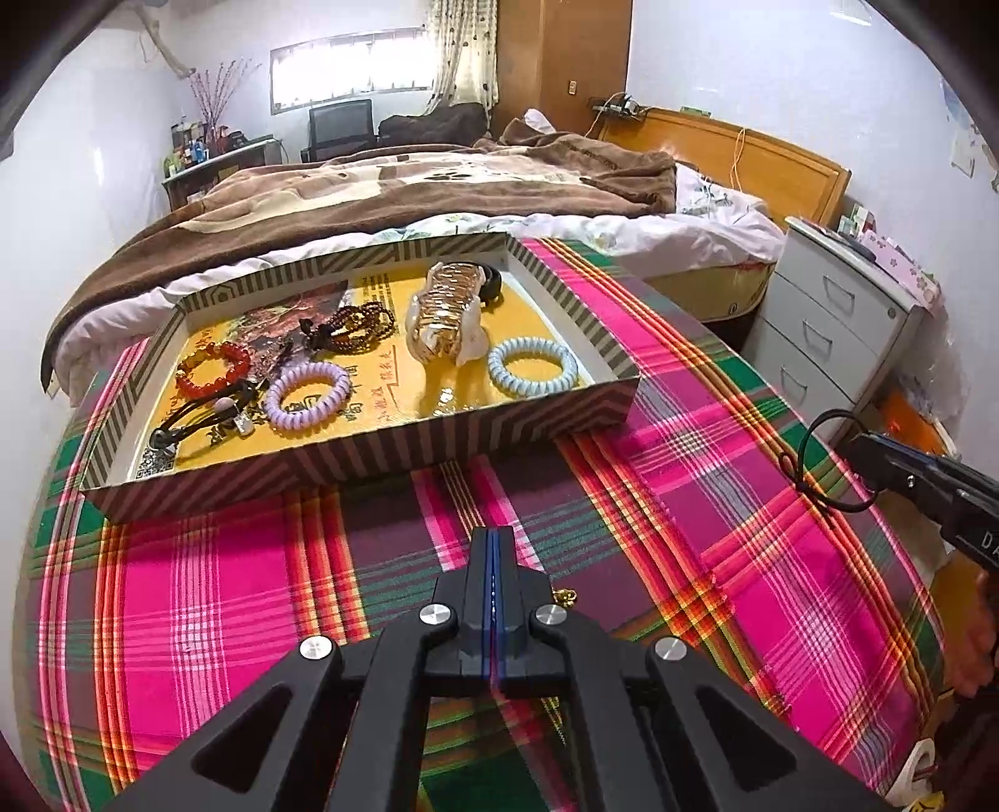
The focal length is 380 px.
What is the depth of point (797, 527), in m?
0.164
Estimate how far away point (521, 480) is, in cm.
18.4
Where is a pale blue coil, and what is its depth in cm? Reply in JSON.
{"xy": [536, 348], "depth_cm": 24.3}
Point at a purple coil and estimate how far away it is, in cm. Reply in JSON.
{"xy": [317, 370], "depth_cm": 21.7}
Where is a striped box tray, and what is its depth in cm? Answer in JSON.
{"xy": [469, 432], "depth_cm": 17.4}
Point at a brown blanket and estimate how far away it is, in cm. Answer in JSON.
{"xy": [261, 210], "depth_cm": 67.5}
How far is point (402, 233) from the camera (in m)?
0.556
